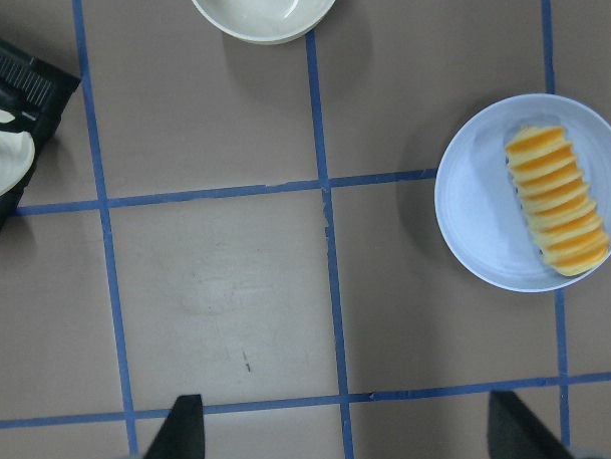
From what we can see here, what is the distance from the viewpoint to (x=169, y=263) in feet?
1.66

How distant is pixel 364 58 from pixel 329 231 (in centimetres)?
18.3

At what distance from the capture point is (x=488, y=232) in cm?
49.4

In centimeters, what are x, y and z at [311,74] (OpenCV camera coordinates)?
(0.6, -16.1, 48.4)

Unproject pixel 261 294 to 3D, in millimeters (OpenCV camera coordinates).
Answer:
(-48, 71, 507)

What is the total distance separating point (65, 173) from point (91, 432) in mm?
292

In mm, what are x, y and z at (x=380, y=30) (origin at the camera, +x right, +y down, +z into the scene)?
(78, -205, 479)

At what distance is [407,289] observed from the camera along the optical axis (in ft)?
1.65

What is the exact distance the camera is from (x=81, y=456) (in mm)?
529

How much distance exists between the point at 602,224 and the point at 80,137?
21.86 inches

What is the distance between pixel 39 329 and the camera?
517mm

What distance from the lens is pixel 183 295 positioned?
1.671ft

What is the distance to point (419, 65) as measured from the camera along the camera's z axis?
48.1 centimetres

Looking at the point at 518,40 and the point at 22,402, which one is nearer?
the point at 518,40

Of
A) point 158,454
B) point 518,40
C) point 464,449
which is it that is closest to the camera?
point 158,454

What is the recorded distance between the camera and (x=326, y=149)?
0.49 meters

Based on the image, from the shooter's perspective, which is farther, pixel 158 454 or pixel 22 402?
pixel 22 402

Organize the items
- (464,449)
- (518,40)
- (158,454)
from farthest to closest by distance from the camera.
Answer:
(464,449)
(518,40)
(158,454)

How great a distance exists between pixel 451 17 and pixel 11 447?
2.225ft

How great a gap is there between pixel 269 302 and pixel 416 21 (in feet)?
1.09

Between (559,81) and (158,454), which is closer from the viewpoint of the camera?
(158,454)

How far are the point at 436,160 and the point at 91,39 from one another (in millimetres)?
384

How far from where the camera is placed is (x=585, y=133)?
47.5cm
